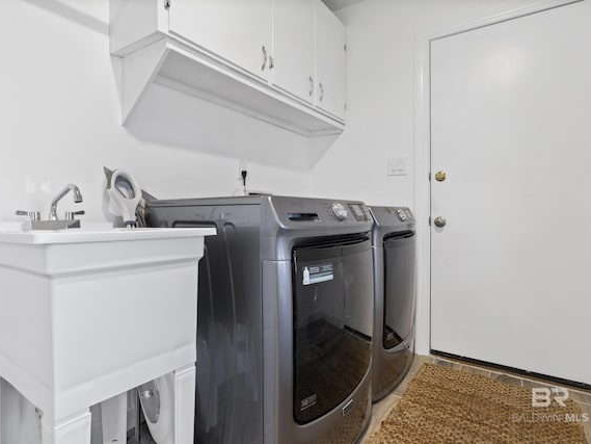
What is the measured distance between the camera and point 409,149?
2.31 meters

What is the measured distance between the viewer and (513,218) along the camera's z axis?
2.03 meters

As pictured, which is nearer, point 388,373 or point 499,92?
point 388,373

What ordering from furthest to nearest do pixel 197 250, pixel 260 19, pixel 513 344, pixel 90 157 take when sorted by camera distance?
pixel 513 344
pixel 260 19
pixel 90 157
pixel 197 250

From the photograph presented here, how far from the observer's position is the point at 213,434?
1155 millimetres

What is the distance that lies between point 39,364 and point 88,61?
112 cm

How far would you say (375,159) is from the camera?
2441mm

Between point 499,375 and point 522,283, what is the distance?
0.54 meters

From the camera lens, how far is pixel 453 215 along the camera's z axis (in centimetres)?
219

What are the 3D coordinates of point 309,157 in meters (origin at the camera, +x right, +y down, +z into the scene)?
(0.10, -0.50, 2.73)

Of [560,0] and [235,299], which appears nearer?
[235,299]

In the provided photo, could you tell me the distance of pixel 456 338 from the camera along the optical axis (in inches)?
86.4

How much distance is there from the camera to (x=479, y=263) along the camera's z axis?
213cm

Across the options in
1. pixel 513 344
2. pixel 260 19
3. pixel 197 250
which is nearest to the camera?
pixel 197 250

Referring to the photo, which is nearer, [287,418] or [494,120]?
[287,418]

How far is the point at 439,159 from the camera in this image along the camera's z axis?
2.23m

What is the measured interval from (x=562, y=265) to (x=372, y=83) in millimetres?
1582

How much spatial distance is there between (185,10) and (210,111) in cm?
60

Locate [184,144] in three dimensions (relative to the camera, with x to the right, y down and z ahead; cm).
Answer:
(-55, -39, 172)

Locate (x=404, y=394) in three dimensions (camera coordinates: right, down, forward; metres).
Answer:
(0.54, 0.85, 1.74)

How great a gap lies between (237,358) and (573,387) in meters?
1.89

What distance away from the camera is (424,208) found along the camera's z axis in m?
2.26

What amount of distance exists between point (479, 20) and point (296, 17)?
3.57ft
